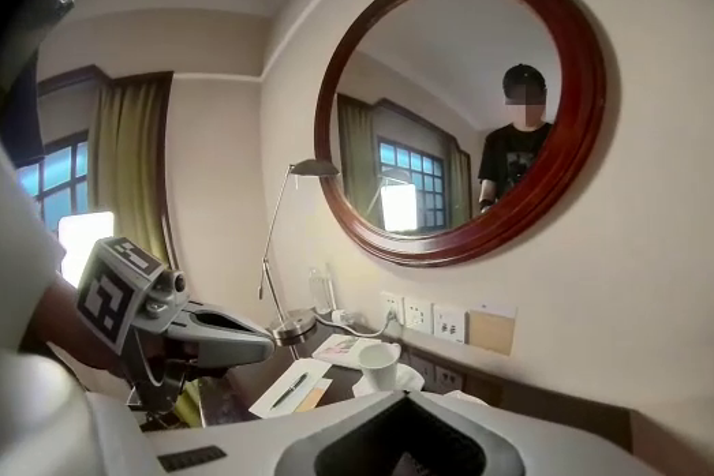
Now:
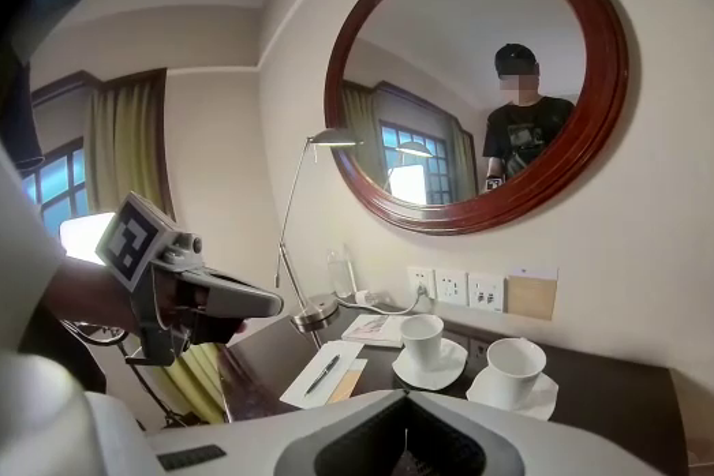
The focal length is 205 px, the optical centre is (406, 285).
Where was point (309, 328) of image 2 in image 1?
[286, 342]
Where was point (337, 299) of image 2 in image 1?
[316, 315]
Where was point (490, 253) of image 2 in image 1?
[454, 286]
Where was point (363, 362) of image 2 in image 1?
[328, 381]
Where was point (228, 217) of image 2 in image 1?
[220, 225]
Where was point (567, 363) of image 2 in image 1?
[525, 398]
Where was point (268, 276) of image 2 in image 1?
[252, 287]
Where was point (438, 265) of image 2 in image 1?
[407, 293]
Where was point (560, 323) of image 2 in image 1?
[519, 359]
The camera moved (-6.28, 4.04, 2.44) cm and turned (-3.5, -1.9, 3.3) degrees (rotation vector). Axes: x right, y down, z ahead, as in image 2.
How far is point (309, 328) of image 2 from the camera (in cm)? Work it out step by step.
Same point in image 1: (286, 342)
Lens distortion: too large to triangulate
Depth by eye ≈ 63.4 cm
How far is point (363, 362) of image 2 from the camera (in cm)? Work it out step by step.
Same point in image 1: (328, 381)
Lens distortion: too large to triangulate
Depth by eye ≈ 45.6 cm
